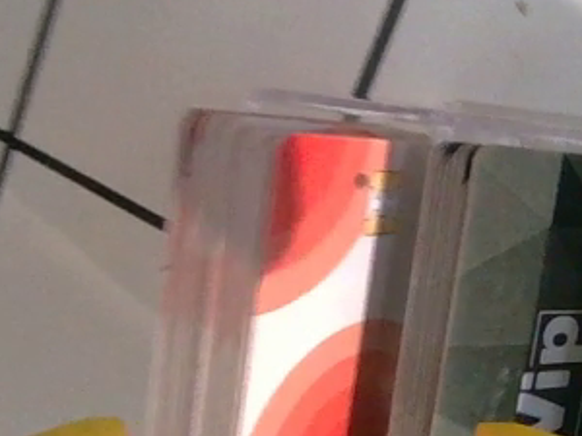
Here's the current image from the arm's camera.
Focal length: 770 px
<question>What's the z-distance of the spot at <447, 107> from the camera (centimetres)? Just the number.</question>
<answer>18.2</answer>
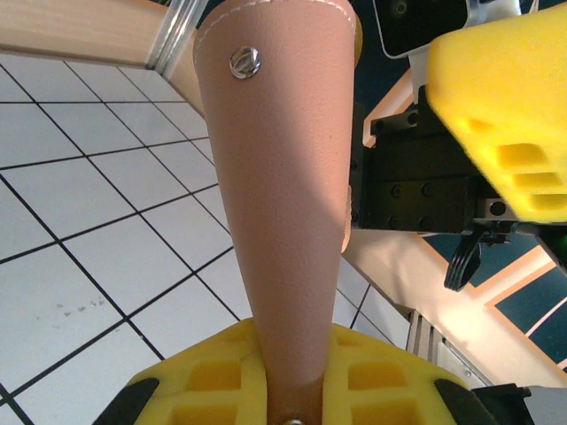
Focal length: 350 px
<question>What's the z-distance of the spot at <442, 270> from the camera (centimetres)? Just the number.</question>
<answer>63.6</answer>
